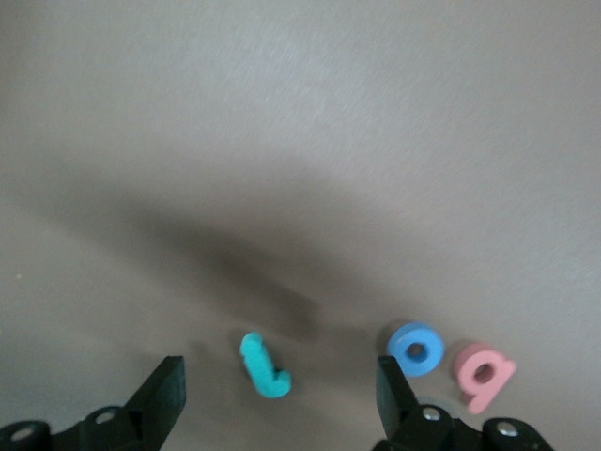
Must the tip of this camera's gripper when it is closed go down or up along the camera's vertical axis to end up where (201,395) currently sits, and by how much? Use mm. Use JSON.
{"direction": "down", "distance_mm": 19}

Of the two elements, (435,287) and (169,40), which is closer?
(169,40)

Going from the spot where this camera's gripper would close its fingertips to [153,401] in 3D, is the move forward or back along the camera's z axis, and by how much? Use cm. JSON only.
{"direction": "back", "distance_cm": 4.2}

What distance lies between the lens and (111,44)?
14.6 centimetres

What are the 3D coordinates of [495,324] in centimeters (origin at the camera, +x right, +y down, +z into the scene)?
(9.5, 4.7, 17.8)

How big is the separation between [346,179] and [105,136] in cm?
10.4

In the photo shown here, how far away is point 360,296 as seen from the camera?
0.564 ft

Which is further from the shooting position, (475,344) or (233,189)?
(475,344)

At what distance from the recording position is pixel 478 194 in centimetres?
16.5

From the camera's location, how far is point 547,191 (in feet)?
0.545

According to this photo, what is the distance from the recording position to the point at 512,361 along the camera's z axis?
0.600 ft

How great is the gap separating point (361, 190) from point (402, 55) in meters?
0.059

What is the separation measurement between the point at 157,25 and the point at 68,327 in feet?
0.456

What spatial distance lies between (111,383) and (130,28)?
0.160 m

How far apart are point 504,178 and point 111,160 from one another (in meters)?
0.174

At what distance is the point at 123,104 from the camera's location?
15.0 centimetres

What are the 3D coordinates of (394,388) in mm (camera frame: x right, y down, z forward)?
(31, 54, 123)

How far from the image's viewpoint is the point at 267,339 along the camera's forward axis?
17.4 cm

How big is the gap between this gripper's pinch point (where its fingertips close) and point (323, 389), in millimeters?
31

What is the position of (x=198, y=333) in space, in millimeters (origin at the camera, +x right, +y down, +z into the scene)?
(-50, 49, 172)

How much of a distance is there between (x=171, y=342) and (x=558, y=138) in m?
0.201

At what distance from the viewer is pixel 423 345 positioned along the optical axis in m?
0.174

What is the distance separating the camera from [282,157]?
0.157 m

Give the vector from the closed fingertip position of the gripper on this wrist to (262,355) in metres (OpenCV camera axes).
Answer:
(-0.009, -0.003, 0.005)
